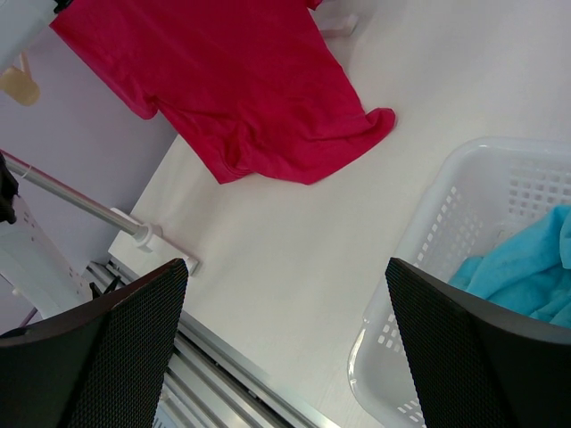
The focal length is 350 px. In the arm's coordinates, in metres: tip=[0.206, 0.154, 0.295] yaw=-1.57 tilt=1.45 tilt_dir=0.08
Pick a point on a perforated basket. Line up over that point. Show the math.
Perforated basket: at (496, 185)
Spot straight below the gripper: (436, 360)
Error right in the picture: about 0.102 m
Error up in the picture: about 0.141 m
Picture right, in the arm's axes = (cos(yaw), sin(yaw)) = (cos(-1.57), sin(-1.57)) = (0.001, -1.000)
Picture up, in the arm's axes = (-sin(yaw), cos(yaw)) = (1.000, 0.001)
Move = error right * picture right + error up * picture up = 0.102 * (0.001, -1.000) + 0.141 * (1.000, 0.001) = (0.141, -0.102) m
Target = tip + move = (0.206, 0.154) + (0.141, -0.102) = (0.347, 0.052) m
Distance to move = sqrt(0.141^2 + (-0.102)^2) = 0.174 m
Lined up before moving (within 0.02 m)? 0.174 >= 0.02, so no
